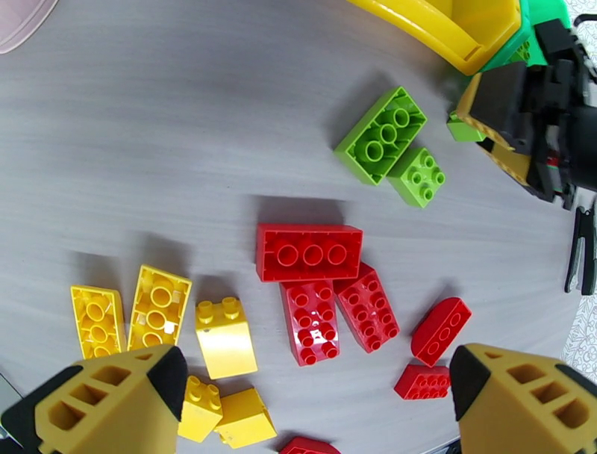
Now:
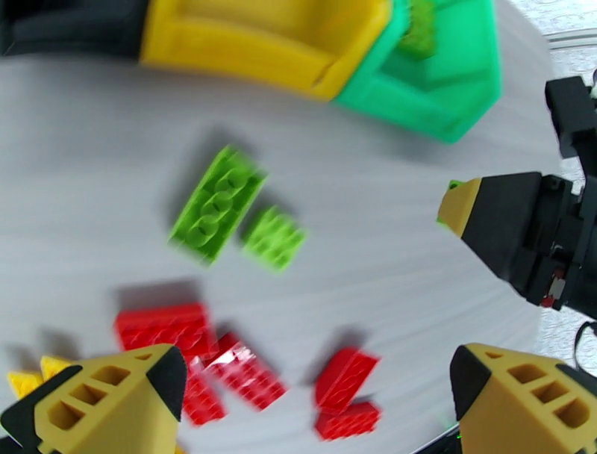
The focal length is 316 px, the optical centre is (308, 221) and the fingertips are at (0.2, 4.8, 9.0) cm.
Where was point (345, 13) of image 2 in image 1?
[484, 14]
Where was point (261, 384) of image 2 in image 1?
[381, 320]
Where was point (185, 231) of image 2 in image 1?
[356, 150]
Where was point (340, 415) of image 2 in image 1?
[427, 371]
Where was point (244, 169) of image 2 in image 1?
[408, 110]
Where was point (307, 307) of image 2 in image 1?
[426, 251]
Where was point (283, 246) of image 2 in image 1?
[429, 182]
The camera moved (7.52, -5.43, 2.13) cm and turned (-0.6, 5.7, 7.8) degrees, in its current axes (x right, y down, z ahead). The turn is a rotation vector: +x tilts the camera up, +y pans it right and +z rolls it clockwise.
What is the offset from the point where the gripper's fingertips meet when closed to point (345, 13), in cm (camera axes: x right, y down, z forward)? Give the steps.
Same point in image 1: (484, 14)
Lens distortion: too large to triangulate
Estimated depth ~ 16.2 cm
Right of the camera ~ 2.3 cm
Down from the camera ~ -12.9 cm
Offset = (right, down, depth) - fingertips = (2.3, -12.9, 16.2) - (0.2, 4.8, 9.0) = (2.1, -17.7, 7.2) cm
Between the fingers? no
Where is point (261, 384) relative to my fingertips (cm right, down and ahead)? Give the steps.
Same point in image 1: (381, 320)
Lens distortion: too large to triangulate
Estimated depth ~ 20.6 cm
Right of the camera ~ -3.4 cm
Down from the camera ~ 12.0 cm
Offset = (right, down, depth) - fingertips = (-3.4, 12.0, 20.6) - (0.2, 4.8, 9.0) = (-3.6, 7.2, 11.6) cm
Between the fingers? no
